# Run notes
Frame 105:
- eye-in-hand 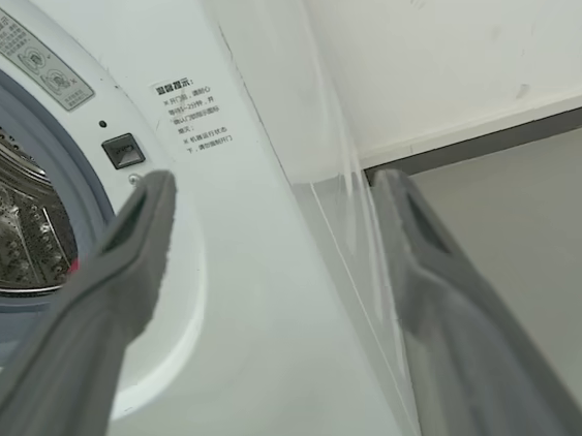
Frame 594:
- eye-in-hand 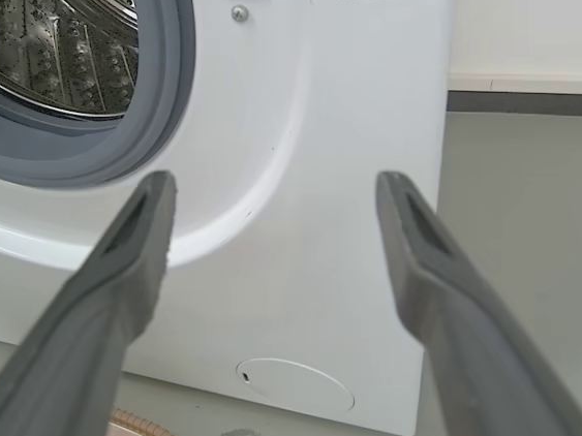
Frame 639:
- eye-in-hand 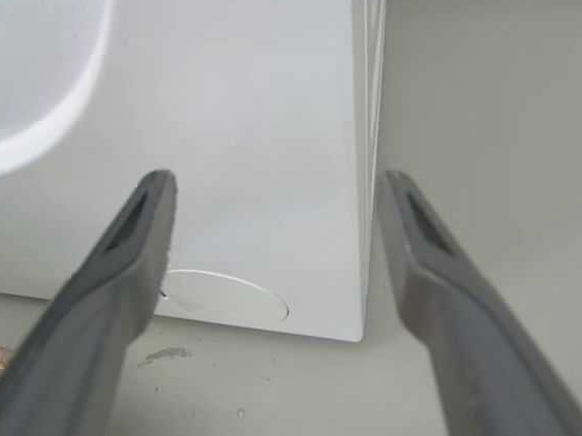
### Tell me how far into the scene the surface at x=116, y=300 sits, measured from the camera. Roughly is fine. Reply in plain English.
About 8 centimetres.

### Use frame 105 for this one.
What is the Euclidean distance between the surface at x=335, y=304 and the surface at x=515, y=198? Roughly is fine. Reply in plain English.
Best guess: 60 centimetres.

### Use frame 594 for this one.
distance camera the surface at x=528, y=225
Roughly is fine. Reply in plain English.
Its depth is about 72 centimetres.

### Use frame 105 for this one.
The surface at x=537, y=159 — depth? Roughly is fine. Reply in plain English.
92 centimetres or so.

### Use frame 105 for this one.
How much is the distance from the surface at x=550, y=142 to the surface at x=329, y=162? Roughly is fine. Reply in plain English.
Around 61 centimetres, point to point.

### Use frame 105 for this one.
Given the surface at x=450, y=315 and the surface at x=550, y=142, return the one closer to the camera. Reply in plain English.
The surface at x=450, y=315 is in front.

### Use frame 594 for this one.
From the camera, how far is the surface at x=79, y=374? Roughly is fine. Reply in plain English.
It's about 7 centimetres away.

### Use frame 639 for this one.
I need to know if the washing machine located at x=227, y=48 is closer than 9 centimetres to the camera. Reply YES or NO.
NO

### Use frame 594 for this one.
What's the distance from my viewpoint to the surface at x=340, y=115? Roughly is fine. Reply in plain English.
Roughly 26 centimetres from the viewpoint.

